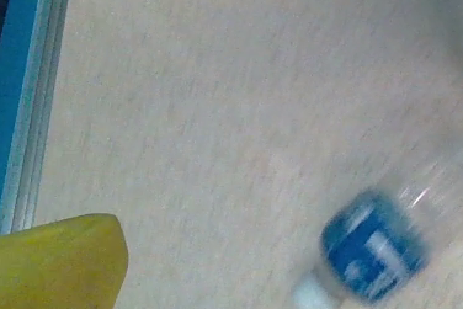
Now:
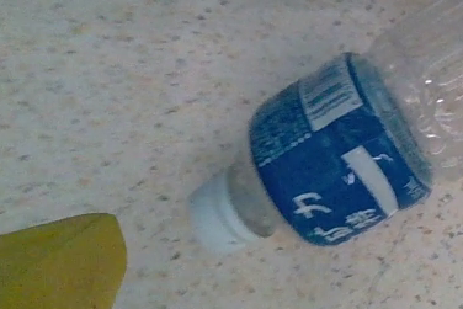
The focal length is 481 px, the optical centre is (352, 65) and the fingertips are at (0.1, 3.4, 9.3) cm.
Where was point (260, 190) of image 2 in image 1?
[331, 275]
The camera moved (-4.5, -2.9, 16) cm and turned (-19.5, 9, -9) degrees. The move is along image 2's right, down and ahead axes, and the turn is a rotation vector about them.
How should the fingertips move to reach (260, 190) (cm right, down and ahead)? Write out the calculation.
Match in image 1: (331, 275)
Lens distortion: small
Corrected for the turn = (331, 275) rotated by (19.5, -9, 9) degrees = (240, 91)
Shift in y = 91 - 190 = -99 px
Pixels from centre = 91 - 65 = 26 px
Depth = (focal length · move down - pixels from centre · move ahead) / shift = (481 · (-2.9) - 26 · 16) / (-99) = (-1394.9 - 416) / (-99) = -1810.9 / (-99) = 18.3 cm
Right of the camera = (x - centre x) · depth / focal length = (260 - 352) · 18.3 / 481 = -3.5 cm
Down from the camera = (y - centre y) · depth / focal length = (190 - 65) · 18.3 / 481 = 4.8 cm
Offset = (right, down, depth) - fingertips = (-3.5, 4.8, 18.3) - (0.1, 3.4, 9.3) = (-3.6, 1.4, 9.0) cm
Between the fingers? no
